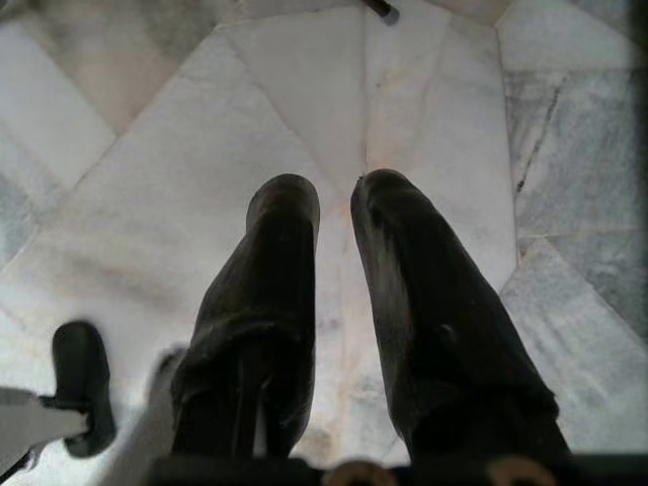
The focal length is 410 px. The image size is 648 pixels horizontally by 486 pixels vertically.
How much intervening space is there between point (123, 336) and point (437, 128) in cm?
59.5

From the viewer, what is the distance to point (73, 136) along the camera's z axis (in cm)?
62.7

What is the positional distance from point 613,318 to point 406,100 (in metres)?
0.51

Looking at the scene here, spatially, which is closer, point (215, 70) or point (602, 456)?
point (602, 456)

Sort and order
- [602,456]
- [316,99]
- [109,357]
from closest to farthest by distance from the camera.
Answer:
[602,456], [109,357], [316,99]

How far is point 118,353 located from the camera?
1.972 feet

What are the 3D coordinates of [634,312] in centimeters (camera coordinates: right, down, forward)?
(53.0, 13.3, 69.5)

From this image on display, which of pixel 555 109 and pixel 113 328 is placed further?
pixel 555 109

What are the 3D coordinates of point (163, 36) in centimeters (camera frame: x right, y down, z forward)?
(-25.7, -31.7, 65.5)

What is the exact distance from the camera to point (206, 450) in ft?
0.22

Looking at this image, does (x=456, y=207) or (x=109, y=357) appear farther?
(x=456, y=207)

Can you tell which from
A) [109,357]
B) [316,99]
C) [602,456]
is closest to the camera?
[602,456]

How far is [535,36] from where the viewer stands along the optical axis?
720 millimetres

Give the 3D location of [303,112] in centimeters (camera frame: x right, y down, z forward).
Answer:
(-3.4, -19.8, 66.4)

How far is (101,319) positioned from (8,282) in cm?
14.4

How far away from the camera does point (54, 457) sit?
0.58m

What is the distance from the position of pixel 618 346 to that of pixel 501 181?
1.126 feet

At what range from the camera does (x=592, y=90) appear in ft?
2.37

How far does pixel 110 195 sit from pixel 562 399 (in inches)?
31.36

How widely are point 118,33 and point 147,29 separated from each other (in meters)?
0.04

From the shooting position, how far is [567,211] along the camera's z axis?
69.8cm

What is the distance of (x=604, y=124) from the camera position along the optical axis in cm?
71.9

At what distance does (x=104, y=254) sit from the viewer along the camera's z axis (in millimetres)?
614
